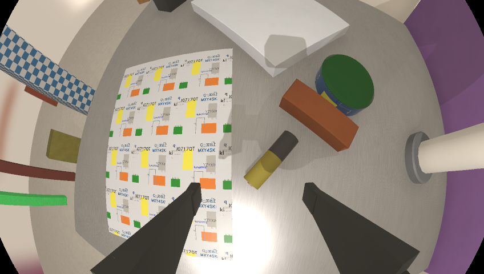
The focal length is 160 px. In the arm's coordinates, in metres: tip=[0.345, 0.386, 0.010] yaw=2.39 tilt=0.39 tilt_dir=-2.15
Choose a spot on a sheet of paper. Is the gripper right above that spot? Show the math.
Sheet of paper: at (174, 148)
Spot straight below the gripper: (253, 186)
Gap right in the picture ≈ -0.101 m
Gap up in the picture ≈ 0.045 m
Picture right, in the arm's axes = (cos(yaw), sin(yaw)) = (cos(2.39), sin(2.39)) = (-0.731, 0.683)
Picture up, in the arm's axes = (-sin(yaw), cos(yaw)) = (-0.683, -0.731)
Move = gap right * picture right + gap up * picture up = -0.101 * (-0.731, 0.683) + 0.045 * (-0.683, -0.731) = (0.043, -0.102) m
Goal = tip + move = (0.345, 0.386) + (0.043, -0.102) = (0.388, 0.284) m
Length of the move = sqrt(0.043^2 + (-0.102)^2) = 0.111 m
Lined up (within 0.02 m)? 0.111 >= 0.02, so no
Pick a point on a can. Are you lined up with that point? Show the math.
Can: at (345, 84)
Spot straight below the gripper: (253, 186)
Gap right in the picture ≈ 0.115 m
Gap up in the picture ≈ 0.117 m
Picture right, in the arm's axes = (cos(yaw), sin(yaw)) = (cos(2.39), sin(2.39)) = (-0.731, 0.683)
Picture up, in the arm's axes = (-sin(yaw), cos(yaw)) = (-0.683, -0.731)
Move = gap right * picture right + gap up * picture up = 0.115 * (-0.731, 0.683) + 0.117 * (-0.683, -0.731) = (-0.164, -0.007) m
Goal = tip + move = (0.345, 0.386) + (-0.164, -0.007) = (0.181, 0.379) m
Length of the move = sqrt((-0.164)^2 + (-0.007)^2) = 0.164 m
Lined up (within 0.02 m)? 0.164 >= 0.02, so no
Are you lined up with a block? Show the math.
Block: at (319, 116)
Spot straight below the gripper: (253, 186)
Gap right in the picture ≈ 0.073 m
Gap up in the picture ≈ 0.075 m
Picture right, in the arm's axes = (cos(yaw), sin(yaw)) = (cos(2.39), sin(2.39)) = (-0.731, 0.683)
Picture up, in the arm's axes = (-sin(yaw), cos(yaw)) = (-0.683, -0.731)
Move = gap right * picture right + gap up * picture up = 0.073 * (-0.731, 0.683) + 0.075 * (-0.683, -0.731) = (-0.105, -0.005) m
Goal = tip + move = (0.345, 0.386) + (-0.105, -0.005) = (0.240, 0.381) m
Length of the move = sqrt((-0.105)^2 + (-0.005)^2) = 0.105 m
Lined up (within 0.02 m)? 0.105 >= 0.02, so no
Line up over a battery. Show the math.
Battery: at (271, 160)
Spot straight below the gripper: (253, 186)
Gap right in the picture ≈ 0.019 m
Gap up in the picture ≈ 0.030 m
Picture right, in the arm's axes = (cos(yaw), sin(yaw)) = (cos(2.39), sin(2.39)) = (-0.731, 0.683)
Picture up, in the arm's axes = (-sin(yaw), cos(yaw)) = (-0.683, -0.731)
Move = gap right * picture right + gap up * picture up = 0.019 * (-0.731, 0.683) + 0.030 * (-0.683, -0.731) = (-0.034, -0.009) m
Goal = tip + move = (0.345, 0.386) + (-0.034, -0.009) = (0.311, 0.377) m
Length of the move = sqrt((-0.034)^2 + (-0.009)^2) = 0.035 m
Lined up already (within 0.02 m)? 0.035 >= 0.02, so no
